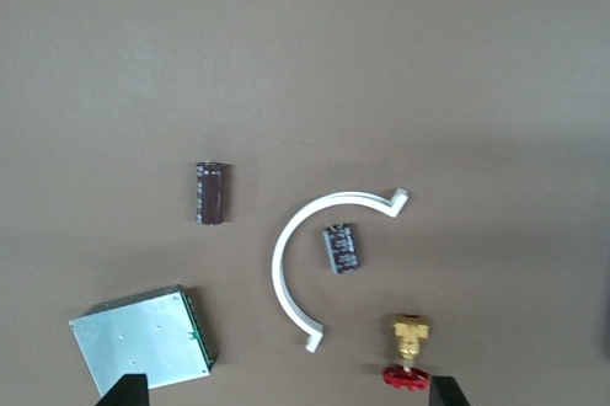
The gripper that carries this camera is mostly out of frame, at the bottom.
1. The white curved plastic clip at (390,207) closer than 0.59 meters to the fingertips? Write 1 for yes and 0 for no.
1
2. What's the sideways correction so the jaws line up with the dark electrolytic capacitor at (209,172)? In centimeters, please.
10.0 centimeters left
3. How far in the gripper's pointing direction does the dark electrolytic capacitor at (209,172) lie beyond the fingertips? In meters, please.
0.322 meters
